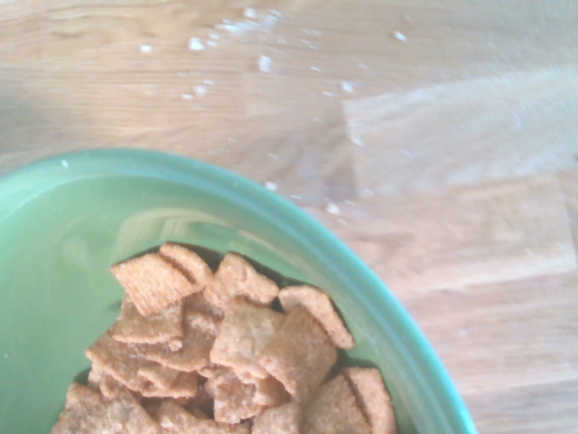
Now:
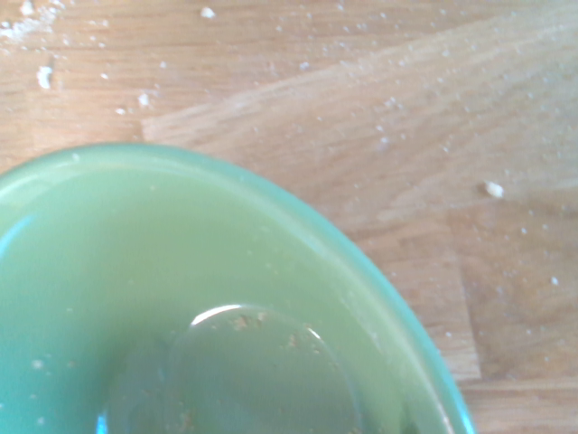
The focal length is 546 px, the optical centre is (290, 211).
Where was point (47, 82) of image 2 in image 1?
[267, 68]
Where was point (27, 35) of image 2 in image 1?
[245, 32]
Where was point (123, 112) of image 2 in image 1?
[327, 94]
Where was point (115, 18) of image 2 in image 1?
[325, 30]
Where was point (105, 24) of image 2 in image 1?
[316, 34]
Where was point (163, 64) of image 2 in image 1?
[362, 65]
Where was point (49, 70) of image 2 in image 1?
[269, 60]
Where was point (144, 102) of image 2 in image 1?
[347, 89]
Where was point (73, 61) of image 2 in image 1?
[287, 56]
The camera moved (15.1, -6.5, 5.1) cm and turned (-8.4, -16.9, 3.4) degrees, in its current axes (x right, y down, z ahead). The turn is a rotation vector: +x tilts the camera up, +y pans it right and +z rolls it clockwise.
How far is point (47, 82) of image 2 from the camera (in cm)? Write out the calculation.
Match in image 1: (267, 68)
Lens distortion: small
With the camera's turn undone = (267, 68) rotated by (8.4, 16.9, -3.4) degrees = (423, -31)
Shift in x = 423 - 47 = 376 px
Pixels from centre = 423 - 290 = 133 px
Depth = (focal length × move right - pixels from centre × move ahead) / shift = (546 × 15.1 - 133 × 5.1) / 376 = (8244.6 - 678.3) / 376 = 7566.3 / 376 = 20.1 cm
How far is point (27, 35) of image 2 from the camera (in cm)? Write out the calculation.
Match in image 1: (245, 32)
Lens distortion: small
With the camera's turn undone = (245, 32) rotated by (8.4, 16.9, -3.4) degrees = (396, -68)
Shift in x = 396 - 27 = 369 px
Pixels from centre = 396 - 290 = 106 px
Depth = (focal length × move right - pixels from centre × move ahead) / shift = (546 × 15.1 - 106 × 5.1) / 369 = (8244.6 - 540.6) / 369 = 7704 / 369 = 20.9 cm
